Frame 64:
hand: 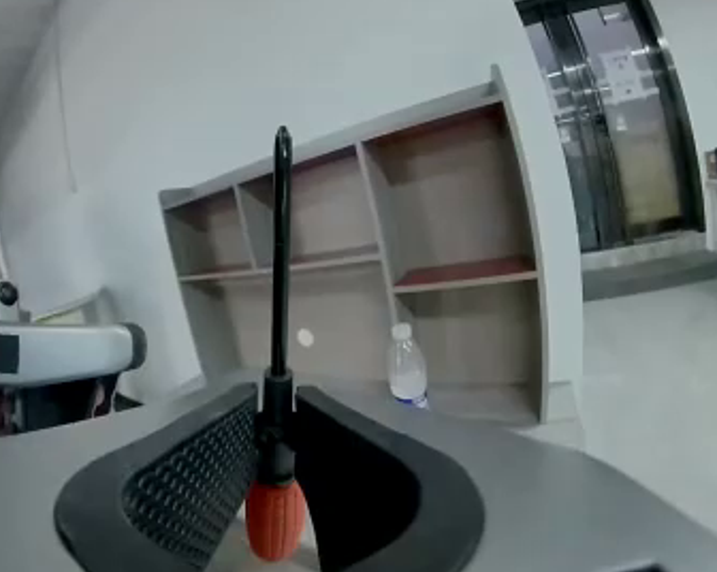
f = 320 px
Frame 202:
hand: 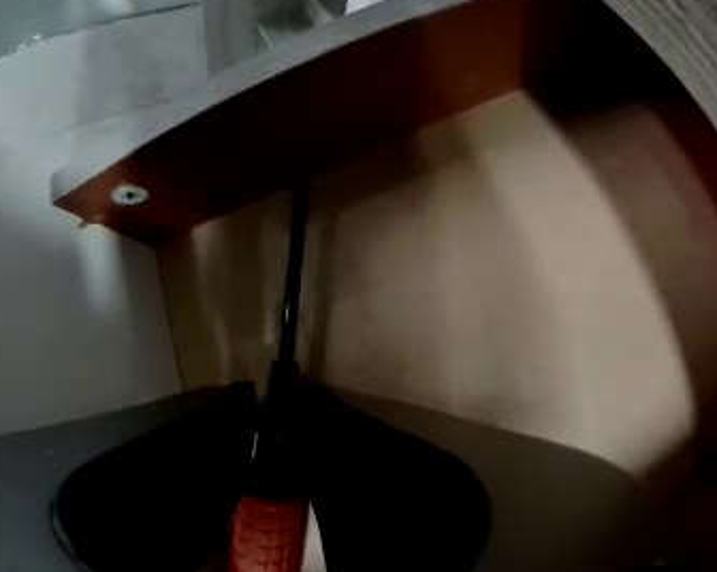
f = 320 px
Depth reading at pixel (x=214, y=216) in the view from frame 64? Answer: roughly 0.852 m
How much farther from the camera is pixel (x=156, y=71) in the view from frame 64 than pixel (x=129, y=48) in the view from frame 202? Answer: 0.310 m
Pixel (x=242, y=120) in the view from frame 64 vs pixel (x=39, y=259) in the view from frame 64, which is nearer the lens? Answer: pixel (x=242, y=120) in the view from frame 64
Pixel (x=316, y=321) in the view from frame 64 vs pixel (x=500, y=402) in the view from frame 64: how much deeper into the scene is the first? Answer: roughly 0.190 m
